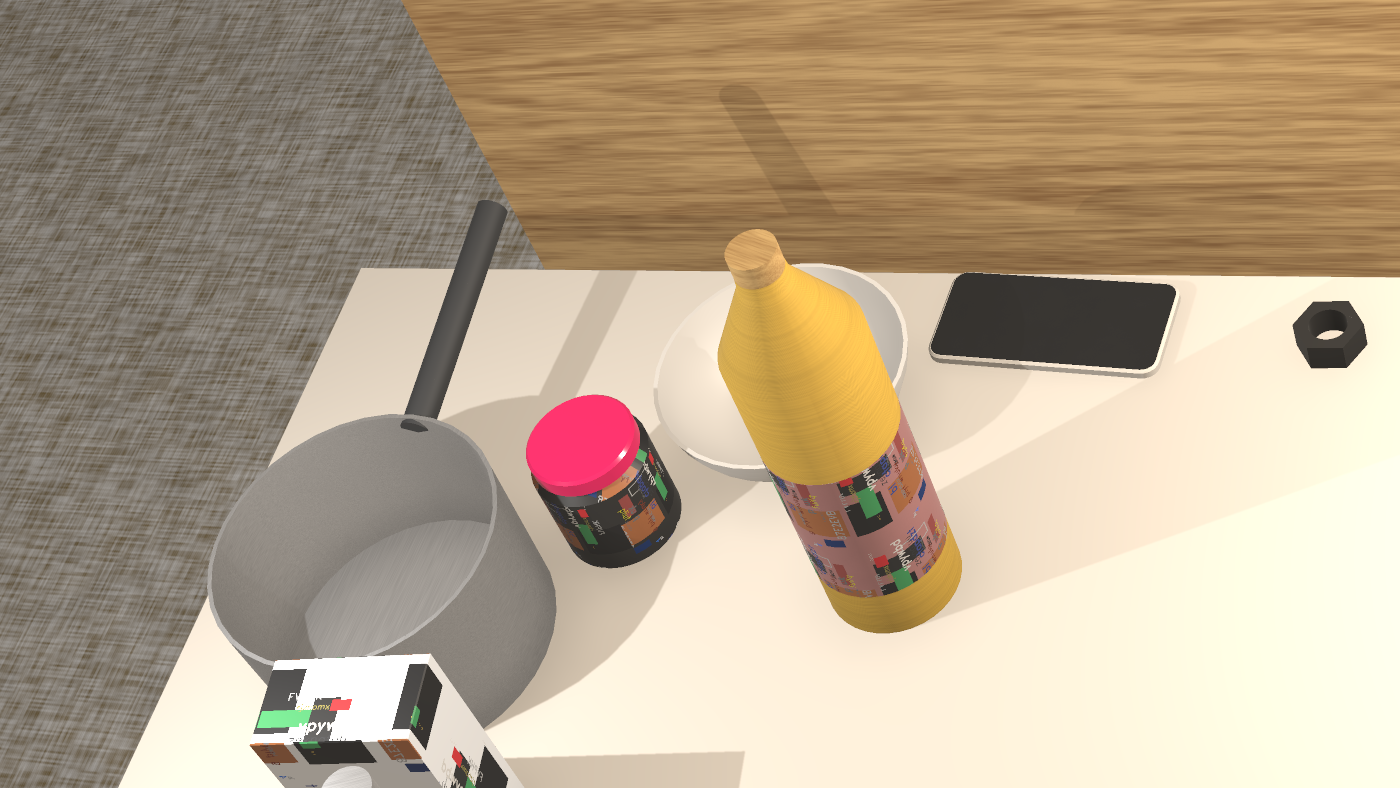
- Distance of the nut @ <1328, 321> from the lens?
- 1.61 meters
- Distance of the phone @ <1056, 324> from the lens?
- 1.68 meters
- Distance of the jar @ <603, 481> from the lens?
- 1.61 meters
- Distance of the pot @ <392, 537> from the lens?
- 1.75 meters
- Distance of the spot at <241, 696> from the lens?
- 1.70 meters
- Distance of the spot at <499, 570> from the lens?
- 1.58 meters
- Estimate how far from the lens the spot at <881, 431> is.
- 1.45 meters
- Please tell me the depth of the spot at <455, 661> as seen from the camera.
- 1.57 meters
